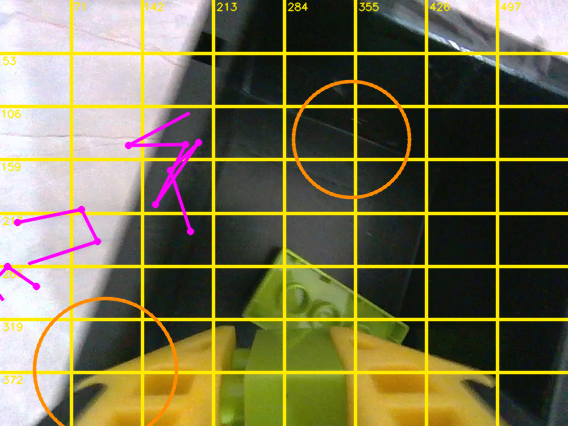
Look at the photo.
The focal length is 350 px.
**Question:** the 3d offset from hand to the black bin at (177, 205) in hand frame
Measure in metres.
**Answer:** 0.022 m to the left; 0.041 m up; 0.000 m back

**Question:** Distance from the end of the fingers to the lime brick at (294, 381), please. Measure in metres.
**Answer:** 0.028 m

